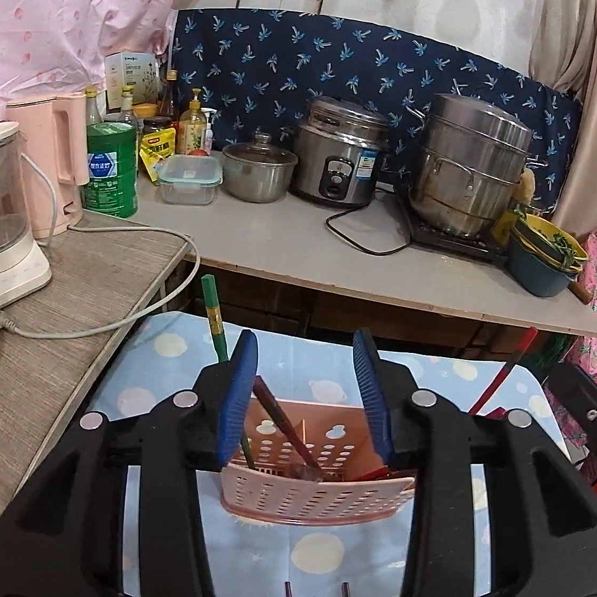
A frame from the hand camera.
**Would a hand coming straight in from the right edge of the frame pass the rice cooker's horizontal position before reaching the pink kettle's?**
yes

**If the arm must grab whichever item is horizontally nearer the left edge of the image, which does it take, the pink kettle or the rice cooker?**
the pink kettle

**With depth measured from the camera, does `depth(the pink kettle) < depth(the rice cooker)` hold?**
yes

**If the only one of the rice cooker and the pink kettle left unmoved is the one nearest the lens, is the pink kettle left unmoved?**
yes

